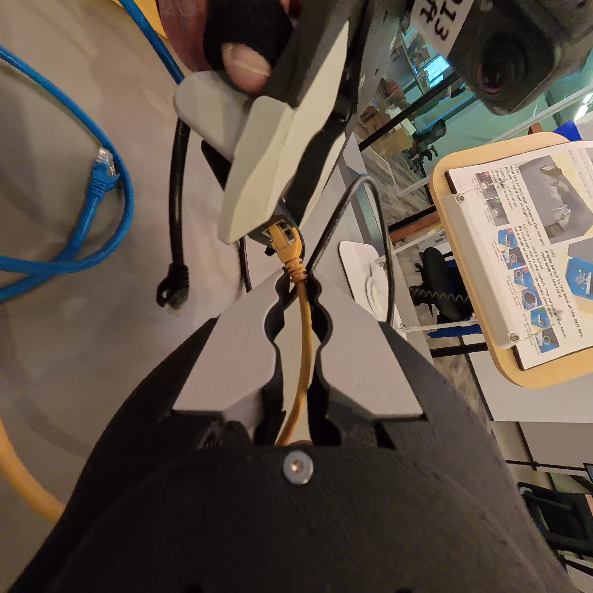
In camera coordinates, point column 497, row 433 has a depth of 3996 mm.
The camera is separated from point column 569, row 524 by 1732 mm.
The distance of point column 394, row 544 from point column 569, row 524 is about 2969 mm.
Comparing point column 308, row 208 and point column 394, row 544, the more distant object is point column 308, row 208.
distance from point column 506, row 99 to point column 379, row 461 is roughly 171 mm
